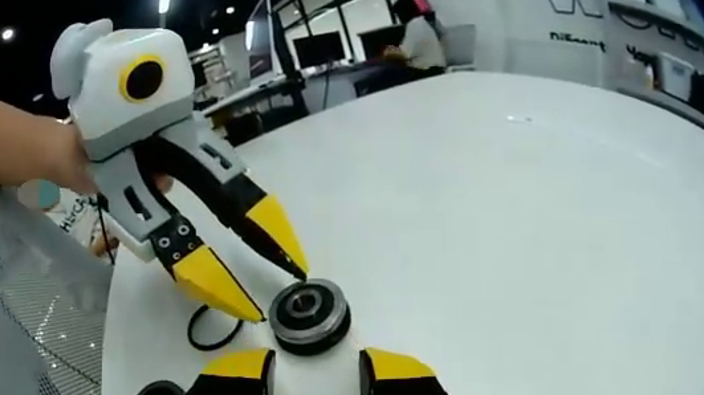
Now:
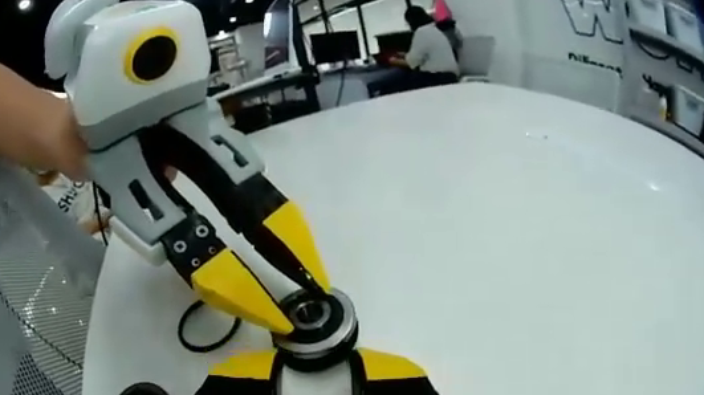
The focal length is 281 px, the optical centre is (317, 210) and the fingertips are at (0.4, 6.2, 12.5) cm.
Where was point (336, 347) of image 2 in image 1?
[328, 332]
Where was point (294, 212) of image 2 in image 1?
[274, 204]
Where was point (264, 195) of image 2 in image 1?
[246, 192]
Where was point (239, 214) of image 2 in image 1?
[226, 210]
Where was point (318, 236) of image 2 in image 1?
[296, 224]
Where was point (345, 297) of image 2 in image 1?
[334, 286]
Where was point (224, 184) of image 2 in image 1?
[213, 186]
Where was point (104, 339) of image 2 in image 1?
[120, 343]
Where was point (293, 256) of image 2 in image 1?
[274, 241]
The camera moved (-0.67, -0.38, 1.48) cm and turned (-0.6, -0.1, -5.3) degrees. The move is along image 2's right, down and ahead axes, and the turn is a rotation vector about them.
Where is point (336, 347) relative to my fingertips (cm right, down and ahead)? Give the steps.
Same point in image 1: (328, 332)
Lens distortion: too large to triangulate
Depth by eye ≈ 11.4 cm
Right of the camera ≈ 0.8 cm
Down from the camera ≈ 6.0 cm
Offset = (right, down, depth) − fingertips = (0.8, 6.0, 11.4) − (0.4, 6.2, 12.5) = (0.4, -0.2, -1.1) cm
Is that point where the fingertips would close? yes
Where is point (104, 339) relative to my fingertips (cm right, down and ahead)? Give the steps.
Same point in image 1: (120, 343)
Lens distortion: too large to triangulate
Depth by eye ≈ 14.4 cm
Right of the camera ≈ -15.6 cm
Down from the camera ≈ 9.4 cm
Offset = (right, down, depth) − fingertips = (-15.6, 9.4, 14.4) − (0.4, 6.2, 12.5) = (-16.0, 3.2, 1.9) cm
Is that point where the fingertips would close? no
